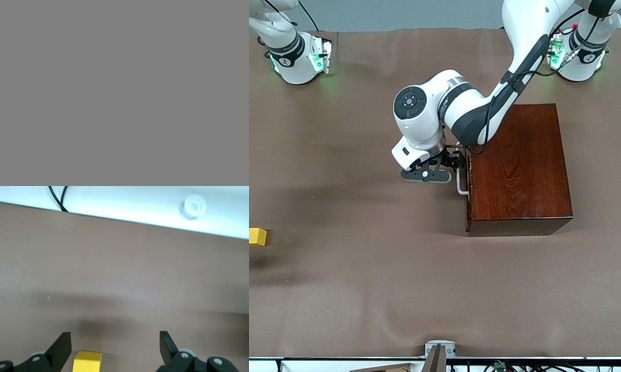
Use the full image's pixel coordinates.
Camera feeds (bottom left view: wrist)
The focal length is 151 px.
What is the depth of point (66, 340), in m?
0.14
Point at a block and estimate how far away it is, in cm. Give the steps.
Location: (88, 361)
Endpoints: (73, 361), (100, 361)
Span in the image = 100 − 73 = 27 px
Physical span ≈ 5.1 cm
Distance = focal length × physical span ÷ span in the image = 151 × 5.1 ÷ 27 = 28.5 cm
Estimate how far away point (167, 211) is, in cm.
38.4
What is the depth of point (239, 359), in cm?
34.8
